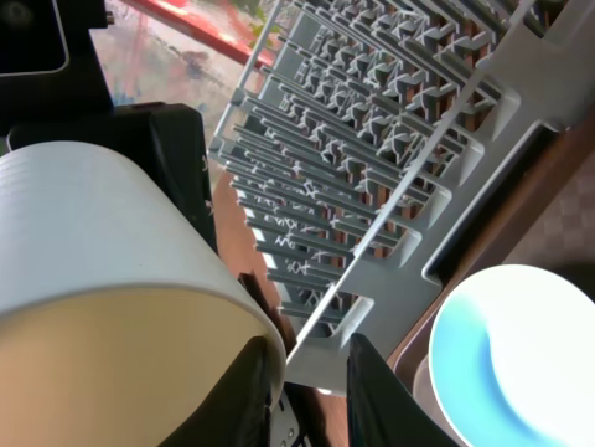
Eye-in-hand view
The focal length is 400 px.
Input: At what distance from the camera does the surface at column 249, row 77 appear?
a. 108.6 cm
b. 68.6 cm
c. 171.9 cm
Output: b.
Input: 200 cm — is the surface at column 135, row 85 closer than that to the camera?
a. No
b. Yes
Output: b.
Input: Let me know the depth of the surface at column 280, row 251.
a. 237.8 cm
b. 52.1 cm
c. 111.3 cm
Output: b.
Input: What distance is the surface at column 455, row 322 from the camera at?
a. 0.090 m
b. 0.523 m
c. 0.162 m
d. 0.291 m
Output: d.
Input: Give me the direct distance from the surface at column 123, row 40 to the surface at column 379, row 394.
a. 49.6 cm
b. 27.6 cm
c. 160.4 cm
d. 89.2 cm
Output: d.
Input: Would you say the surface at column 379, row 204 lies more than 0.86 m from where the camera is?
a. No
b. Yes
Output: a.
